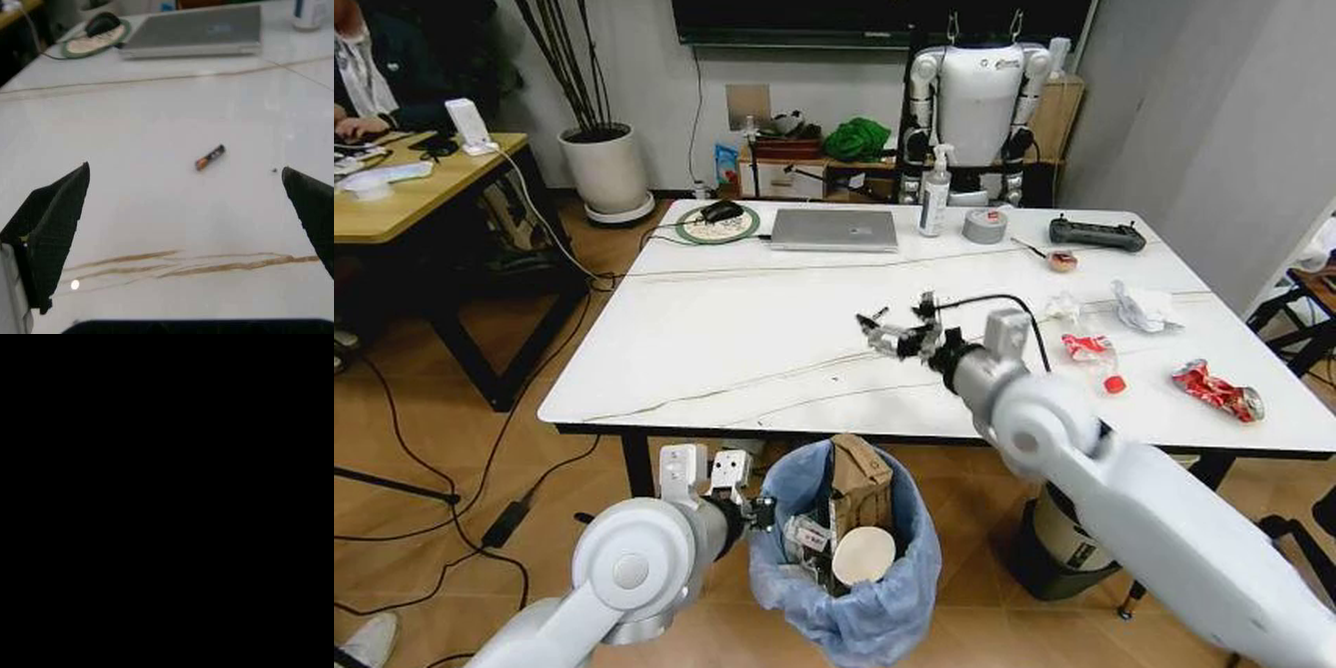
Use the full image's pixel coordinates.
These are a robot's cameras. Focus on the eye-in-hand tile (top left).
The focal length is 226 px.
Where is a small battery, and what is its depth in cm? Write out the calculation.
Position in the image: (209, 157)
Edge pixels: (195, 167), (225, 147)
Size in pixels = sqrt((225 - 195)^2 + (167 - 147)^2) = 36 px
Real size: about 4.3 cm
Depth = focal length * real size / size in pixels = 226 * 4.3 / 36 = 27.0 cm
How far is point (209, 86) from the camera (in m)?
0.392
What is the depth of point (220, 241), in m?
0.223
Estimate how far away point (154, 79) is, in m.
0.443
